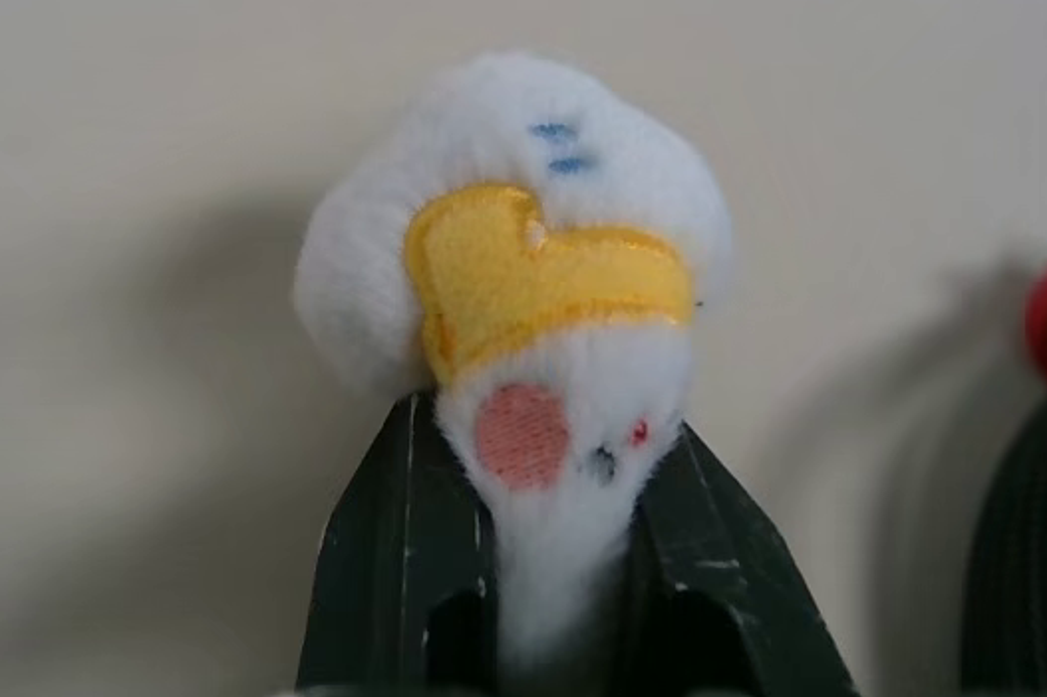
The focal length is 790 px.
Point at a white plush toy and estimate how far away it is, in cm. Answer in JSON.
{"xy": [521, 259], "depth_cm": 7.1}
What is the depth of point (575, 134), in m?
0.079
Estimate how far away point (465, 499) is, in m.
0.067
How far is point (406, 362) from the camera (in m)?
0.080
